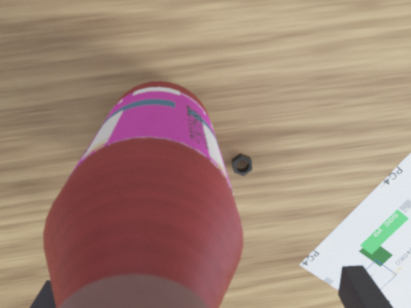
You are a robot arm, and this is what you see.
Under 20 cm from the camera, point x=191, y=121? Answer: yes
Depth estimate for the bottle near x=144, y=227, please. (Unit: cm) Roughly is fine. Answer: The camera is 7 cm from the bottle near x=144, y=227.
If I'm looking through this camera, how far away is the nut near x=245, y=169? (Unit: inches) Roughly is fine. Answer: The depth is 7 in.
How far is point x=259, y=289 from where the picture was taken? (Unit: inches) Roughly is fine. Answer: About 9 in from the camera.
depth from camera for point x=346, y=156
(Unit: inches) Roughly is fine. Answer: About 8 in from the camera.
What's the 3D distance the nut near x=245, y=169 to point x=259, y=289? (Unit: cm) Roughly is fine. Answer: Approximately 8 cm.
